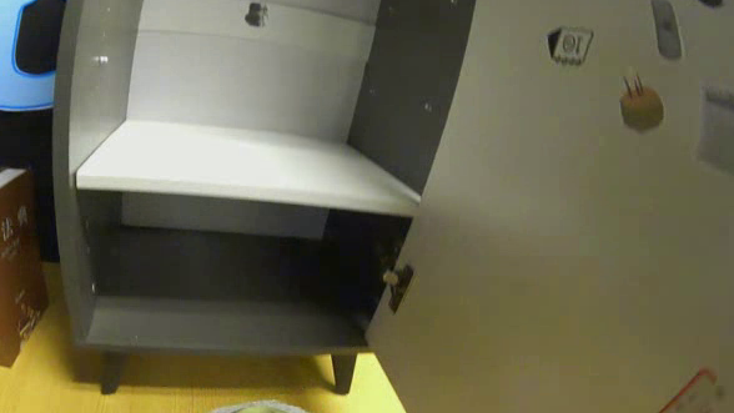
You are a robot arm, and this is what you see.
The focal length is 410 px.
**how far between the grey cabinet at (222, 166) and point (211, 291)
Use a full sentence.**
The distance separating the grey cabinet at (222, 166) and point (211, 291) is roughly 0.194 m.

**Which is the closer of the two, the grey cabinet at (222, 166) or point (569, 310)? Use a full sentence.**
Of the grey cabinet at (222, 166) and point (569, 310), the one in front from the camera's view is point (569, 310).

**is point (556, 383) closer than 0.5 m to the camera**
yes

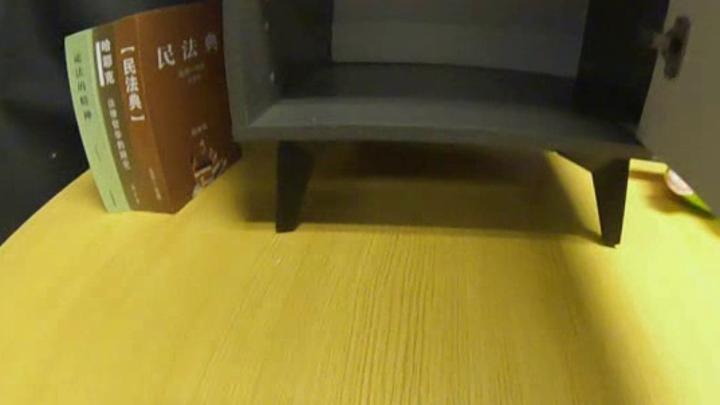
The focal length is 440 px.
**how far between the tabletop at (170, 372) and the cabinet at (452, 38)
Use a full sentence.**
The distance separating the tabletop at (170, 372) and the cabinet at (452, 38) is roughly 0.538 m.

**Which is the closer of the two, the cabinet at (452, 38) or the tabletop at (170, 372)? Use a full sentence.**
Of the cabinet at (452, 38) and the tabletop at (170, 372), the one in front from the camera's view is the tabletop.

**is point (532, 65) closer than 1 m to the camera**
yes

